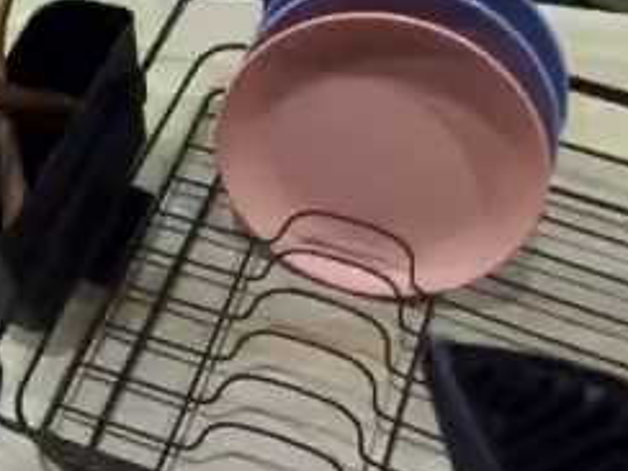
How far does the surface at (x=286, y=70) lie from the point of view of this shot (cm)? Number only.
49.4
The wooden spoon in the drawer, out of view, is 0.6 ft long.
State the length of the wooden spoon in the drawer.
The wooden spoon in the drawer is 0.6 ft long.
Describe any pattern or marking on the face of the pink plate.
The pink plate's face is plain, with no printed pattern, only soft shading.
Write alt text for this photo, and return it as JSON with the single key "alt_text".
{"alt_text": "Pink and blue plates standing upright in a black wire dish rack on a pale surface"}
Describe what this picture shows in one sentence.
A pink plate stands in front of blue ones in a dark wire dish rack, with a black holder on the left and a dark object at the lower right.
